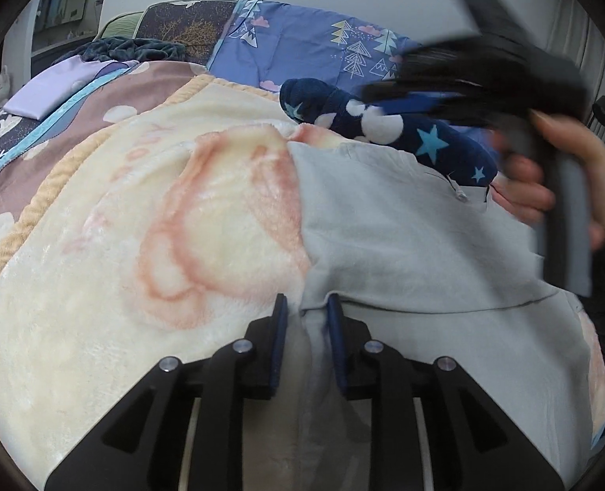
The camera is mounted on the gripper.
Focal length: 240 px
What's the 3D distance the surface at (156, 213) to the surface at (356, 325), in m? 0.147 m
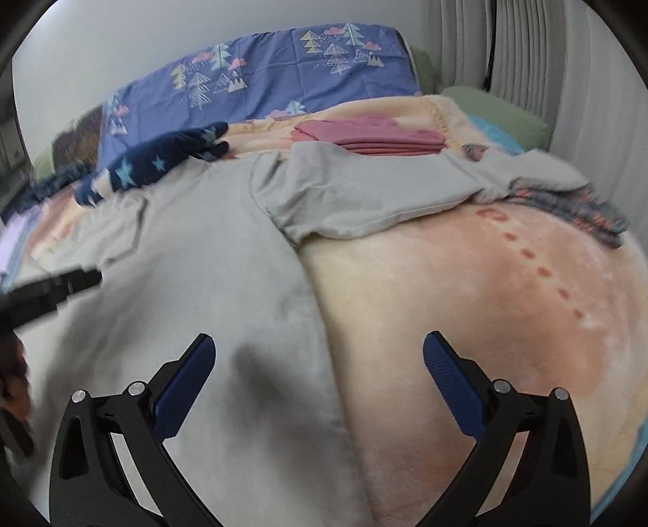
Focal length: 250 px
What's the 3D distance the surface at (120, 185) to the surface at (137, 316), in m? 0.328 m
